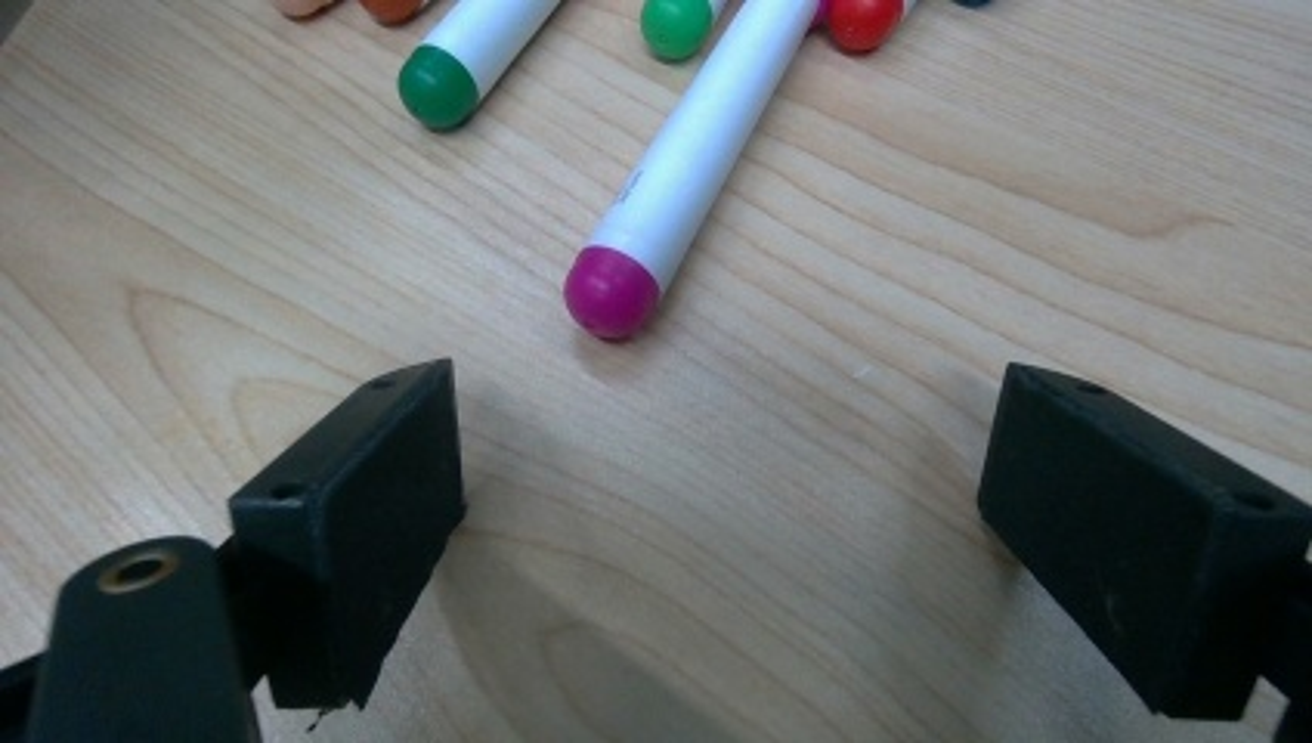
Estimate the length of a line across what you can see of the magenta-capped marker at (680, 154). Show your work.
Physical size ≈ 1.4 cm
Endpoints: (655, 140), (725, 179)
Apparent size = √((725 - 655)² + (179 - 140)²) = 80 px
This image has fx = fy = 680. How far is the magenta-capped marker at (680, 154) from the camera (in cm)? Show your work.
Depth = focal length · physical size / apparent size = 680 · 1.4 / 80 = 11.9 cm
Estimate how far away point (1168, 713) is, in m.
0.06
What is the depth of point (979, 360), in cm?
11.4
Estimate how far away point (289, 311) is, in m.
0.12
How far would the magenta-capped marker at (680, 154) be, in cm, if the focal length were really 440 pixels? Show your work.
Depth = focal length · physical size / apparent size = 440 · 1.4 / 80 = 7.7 cm
